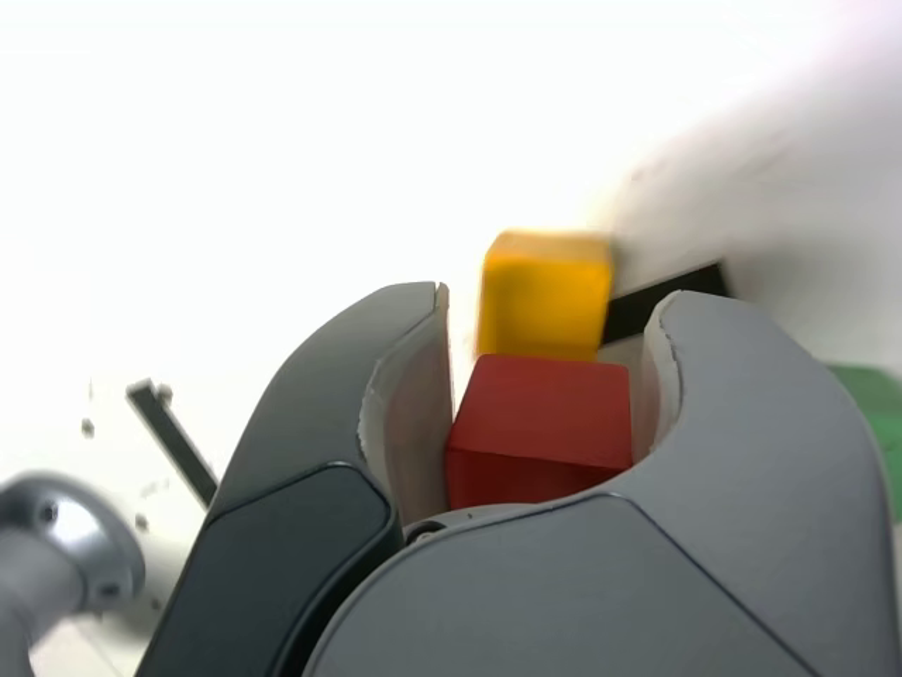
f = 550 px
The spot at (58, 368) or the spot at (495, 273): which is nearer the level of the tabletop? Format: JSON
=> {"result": "spot at (58, 368)"}
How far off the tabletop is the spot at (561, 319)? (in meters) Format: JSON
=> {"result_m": 0.041}
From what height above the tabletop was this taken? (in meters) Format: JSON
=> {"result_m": 0.210}
